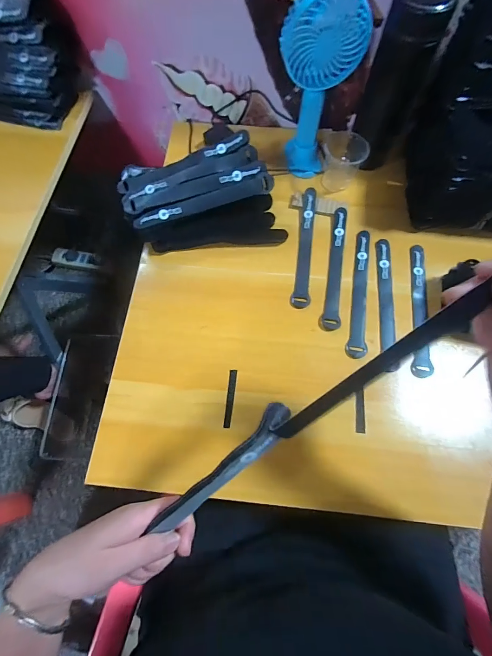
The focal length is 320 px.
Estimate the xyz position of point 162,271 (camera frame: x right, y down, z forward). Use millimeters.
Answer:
(-119, -80, 457)

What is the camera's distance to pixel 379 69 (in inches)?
17.73

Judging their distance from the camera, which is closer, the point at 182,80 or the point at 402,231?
the point at 402,231

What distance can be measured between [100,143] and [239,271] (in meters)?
0.87

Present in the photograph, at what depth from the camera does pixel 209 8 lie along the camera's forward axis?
1.618ft

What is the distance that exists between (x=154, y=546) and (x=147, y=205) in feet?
1.31

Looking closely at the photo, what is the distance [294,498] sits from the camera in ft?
1.22

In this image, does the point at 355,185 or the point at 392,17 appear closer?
the point at 392,17

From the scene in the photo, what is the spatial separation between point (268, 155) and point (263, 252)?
221 mm

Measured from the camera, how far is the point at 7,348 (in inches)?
35.39

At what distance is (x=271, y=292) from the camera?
1.504ft

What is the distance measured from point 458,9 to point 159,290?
57.7cm

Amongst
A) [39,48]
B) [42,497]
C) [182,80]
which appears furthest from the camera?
[42,497]

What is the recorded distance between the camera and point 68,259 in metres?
1.05

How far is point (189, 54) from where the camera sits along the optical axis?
21.54 inches

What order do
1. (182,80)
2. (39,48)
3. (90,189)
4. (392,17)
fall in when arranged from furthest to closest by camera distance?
(90,189) > (182,80) > (39,48) > (392,17)

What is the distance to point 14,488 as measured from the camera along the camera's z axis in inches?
32.70

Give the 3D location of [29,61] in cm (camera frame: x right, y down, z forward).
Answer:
(-34.3, -42.2, 50.7)

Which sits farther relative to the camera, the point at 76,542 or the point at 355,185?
the point at 355,185

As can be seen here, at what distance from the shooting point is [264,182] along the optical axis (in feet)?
1.50

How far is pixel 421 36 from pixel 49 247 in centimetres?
108.9

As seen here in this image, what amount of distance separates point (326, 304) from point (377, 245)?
0.13 m

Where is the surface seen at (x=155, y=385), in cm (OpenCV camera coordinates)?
(-11.7, 7.5, 41.4)
